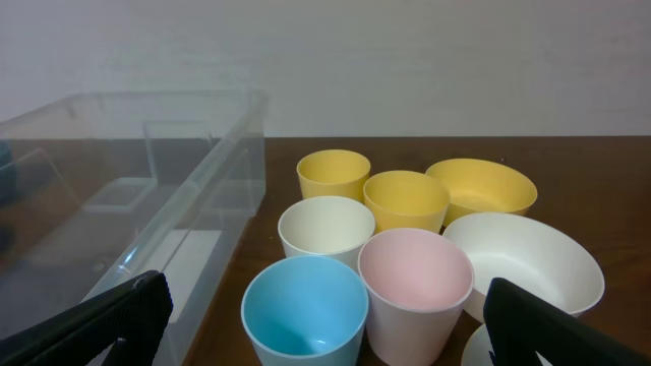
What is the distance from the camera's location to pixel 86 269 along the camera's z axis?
34.1 centimetres

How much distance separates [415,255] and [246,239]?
0.202 metres

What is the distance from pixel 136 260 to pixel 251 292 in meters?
0.071

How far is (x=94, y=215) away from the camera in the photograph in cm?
42.5

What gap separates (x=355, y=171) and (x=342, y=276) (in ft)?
0.529

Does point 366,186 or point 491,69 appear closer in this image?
point 366,186

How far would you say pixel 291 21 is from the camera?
52.6 cm

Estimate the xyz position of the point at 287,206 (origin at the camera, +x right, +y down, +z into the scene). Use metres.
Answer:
(-0.046, 0.033, 0.432)

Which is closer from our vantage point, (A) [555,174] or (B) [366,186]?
(B) [366,186]

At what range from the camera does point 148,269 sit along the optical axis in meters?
0.177

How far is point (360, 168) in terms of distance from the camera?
0.355m

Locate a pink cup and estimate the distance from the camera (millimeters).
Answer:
(416, 291), 264 millimeters

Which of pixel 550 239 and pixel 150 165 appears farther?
pixel 150 165

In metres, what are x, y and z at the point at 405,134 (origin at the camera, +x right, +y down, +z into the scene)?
(0.153, -0.087, 0.611)

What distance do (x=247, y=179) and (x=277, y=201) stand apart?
0.081m

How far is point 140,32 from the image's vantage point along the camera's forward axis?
549mm

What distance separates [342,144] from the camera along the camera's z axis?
594mm

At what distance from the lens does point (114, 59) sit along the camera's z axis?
0.577m

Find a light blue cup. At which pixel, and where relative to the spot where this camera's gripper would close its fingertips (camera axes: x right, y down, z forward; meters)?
(306, 309), offset (-0.012, 0.062, 0.155)
